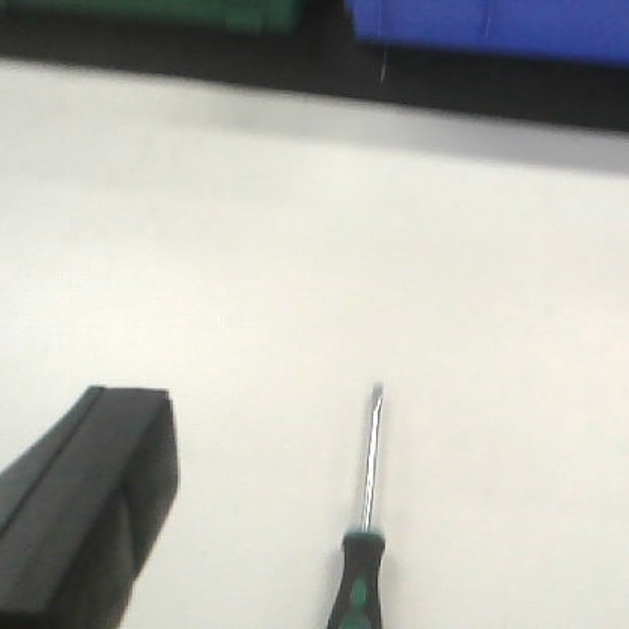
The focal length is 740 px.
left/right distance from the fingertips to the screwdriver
left by 0.027 m
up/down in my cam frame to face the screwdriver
down
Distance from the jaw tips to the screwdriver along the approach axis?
0.229 m
